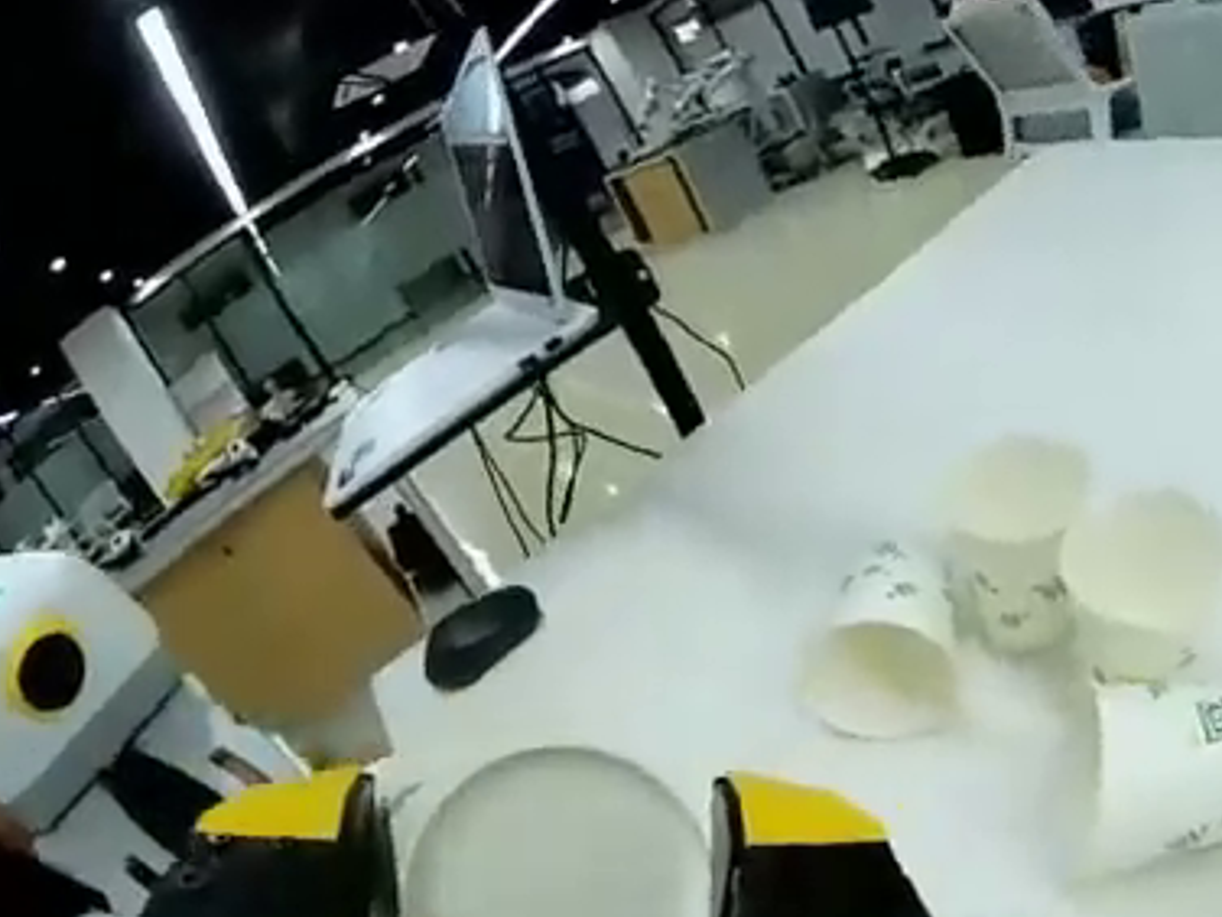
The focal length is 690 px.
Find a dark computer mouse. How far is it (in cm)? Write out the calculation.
Position in the image: (492, 622)
Endpoints: (427, 678), (528, 590)
Apparent size = √((528 − 427)² + (678 − 590)²) = 134 px
Actual size ≈ 10.0 cm
Depth = focal length × actual size ÷ apparent size = 690 × 10.0 ÷ 134 = 51.5 cm
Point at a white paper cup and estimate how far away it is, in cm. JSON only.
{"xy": [882, 684], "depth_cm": 27.2}
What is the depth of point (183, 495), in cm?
184.6
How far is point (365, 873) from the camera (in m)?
0.08
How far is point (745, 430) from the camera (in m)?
0.58
